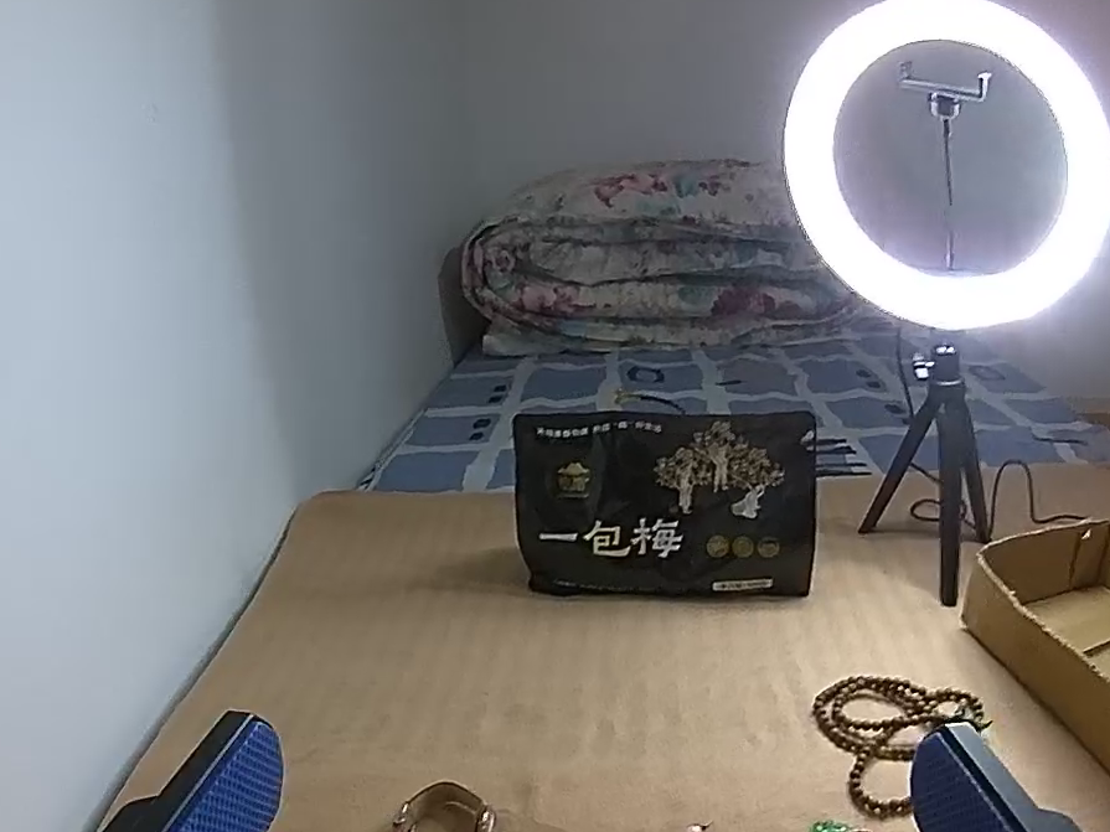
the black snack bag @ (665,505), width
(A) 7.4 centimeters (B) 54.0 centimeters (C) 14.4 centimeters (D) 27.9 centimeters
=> C
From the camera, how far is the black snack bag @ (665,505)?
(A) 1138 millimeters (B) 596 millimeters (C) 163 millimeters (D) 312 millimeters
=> B
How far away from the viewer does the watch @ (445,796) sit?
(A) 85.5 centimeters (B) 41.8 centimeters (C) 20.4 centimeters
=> B
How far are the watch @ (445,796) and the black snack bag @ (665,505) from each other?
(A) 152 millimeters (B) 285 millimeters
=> B
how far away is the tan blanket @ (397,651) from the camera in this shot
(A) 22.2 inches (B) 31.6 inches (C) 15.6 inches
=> A
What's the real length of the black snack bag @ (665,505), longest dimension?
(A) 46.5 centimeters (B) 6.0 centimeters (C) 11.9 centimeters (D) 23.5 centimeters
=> D
